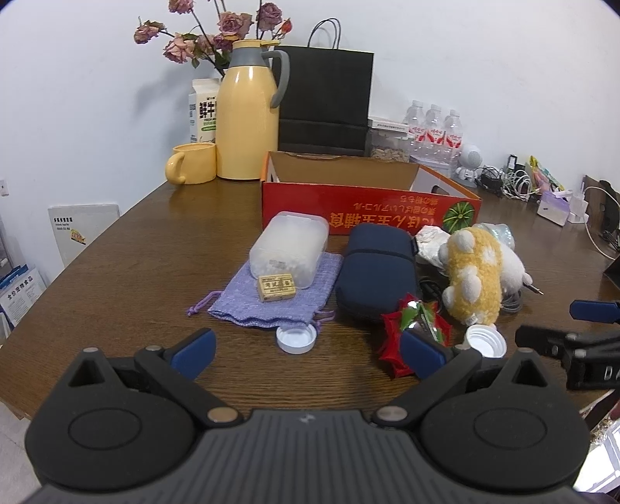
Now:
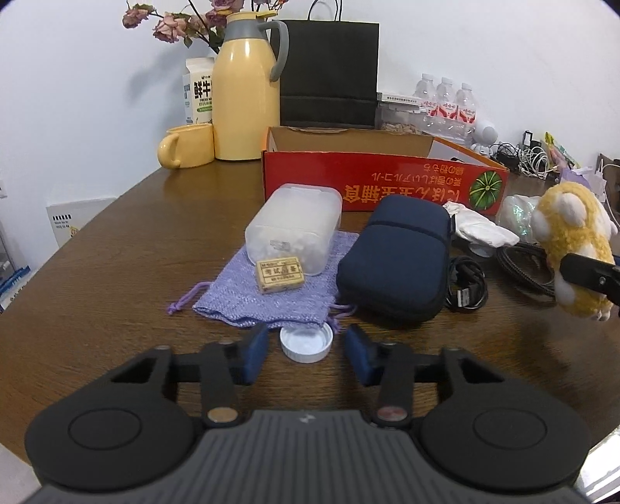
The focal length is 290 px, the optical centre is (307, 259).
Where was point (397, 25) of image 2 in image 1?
[389, 52]
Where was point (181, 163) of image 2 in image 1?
[186, 179]
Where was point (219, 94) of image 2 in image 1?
[223, 118]
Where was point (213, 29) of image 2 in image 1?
[219, 51]
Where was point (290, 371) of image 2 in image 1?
[283, 359]
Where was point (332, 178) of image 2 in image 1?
[321, 206]
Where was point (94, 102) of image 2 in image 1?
[100, 111]
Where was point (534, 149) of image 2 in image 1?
[517, 173]
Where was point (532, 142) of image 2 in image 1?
[516, 166]
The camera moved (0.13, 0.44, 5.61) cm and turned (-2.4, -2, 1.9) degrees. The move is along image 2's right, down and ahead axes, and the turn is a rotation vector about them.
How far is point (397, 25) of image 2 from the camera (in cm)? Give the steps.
Same point in image 1: (389, 52)
Lens distortion: too large to triangulate
Estimated depth: about 56.4 cm
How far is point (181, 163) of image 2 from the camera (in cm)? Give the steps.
Same point in image 1: (186, 179)
Lens distortion: too large to triangulate
Estimated depth: about 49.9 cm
